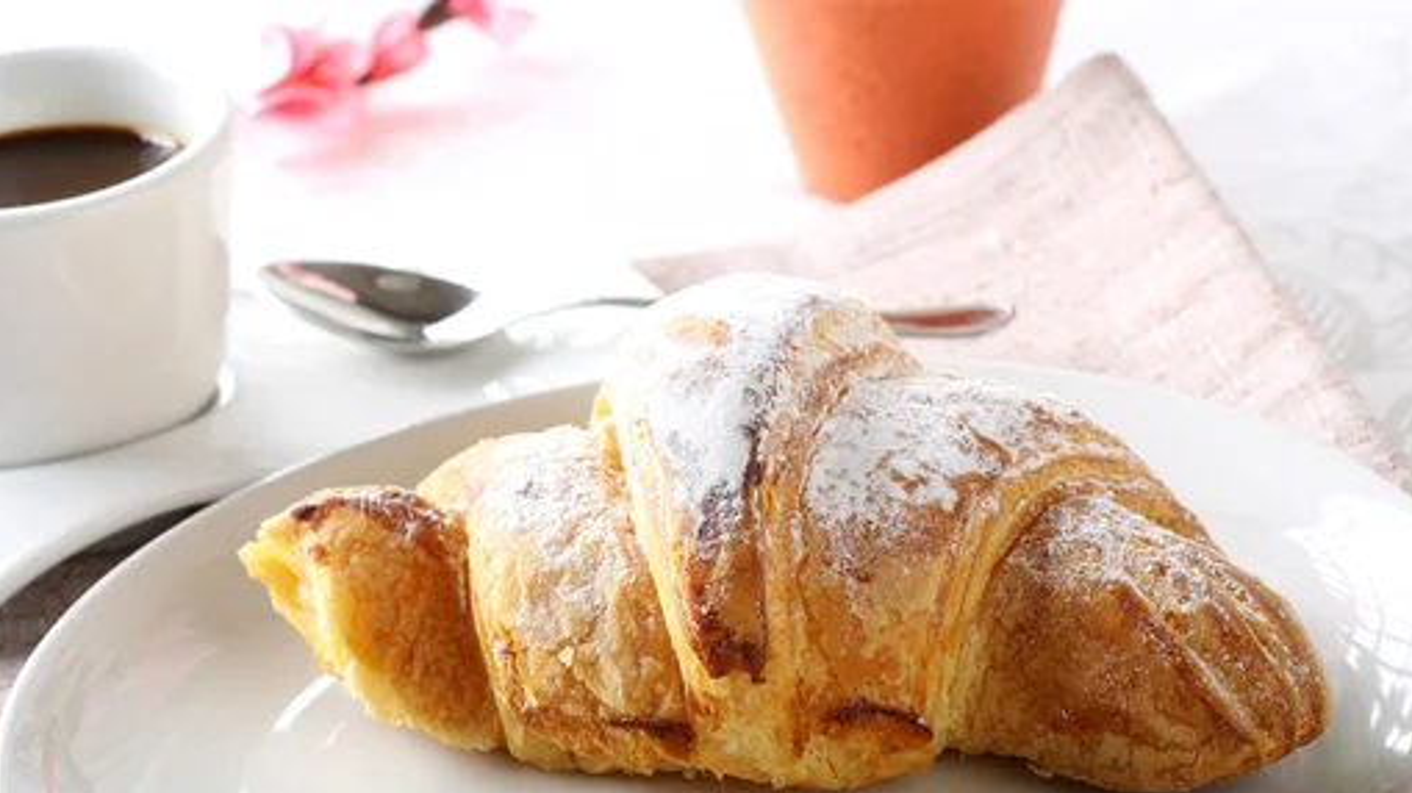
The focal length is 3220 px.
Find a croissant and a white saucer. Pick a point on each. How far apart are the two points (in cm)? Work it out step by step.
Croissant: at (800, 575), depth ≈ 44.0 cm
White saucer: at (170, 467), depth ≈ 53.6 cm
Offset in the image plane ≈ 10.0 cm
Depth offset = 53.6 - 44.0 = 9.6 cm
Total distance = √(offset in the image plane² + depth offset²) = √(10.0² + 9.6²) = 13.9 cm
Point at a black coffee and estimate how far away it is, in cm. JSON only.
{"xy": [29, 167], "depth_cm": 55.3}
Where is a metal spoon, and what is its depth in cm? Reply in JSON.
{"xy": [486, 311], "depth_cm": 57.1}
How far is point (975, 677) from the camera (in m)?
0.450
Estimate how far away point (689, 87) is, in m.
0.728
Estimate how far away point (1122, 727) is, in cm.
43.9
